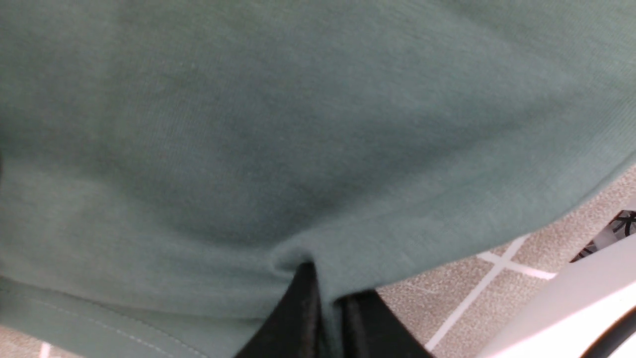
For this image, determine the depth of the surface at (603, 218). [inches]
5.5 inches.
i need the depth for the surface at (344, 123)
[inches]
4.5 inches.
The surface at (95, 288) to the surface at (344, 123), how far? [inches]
3.8 inches.
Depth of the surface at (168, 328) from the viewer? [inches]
6.1 inches.
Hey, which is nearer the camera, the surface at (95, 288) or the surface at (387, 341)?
The surface at (387, 341).
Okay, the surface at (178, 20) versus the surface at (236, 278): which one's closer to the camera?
The surface at (178, 20).
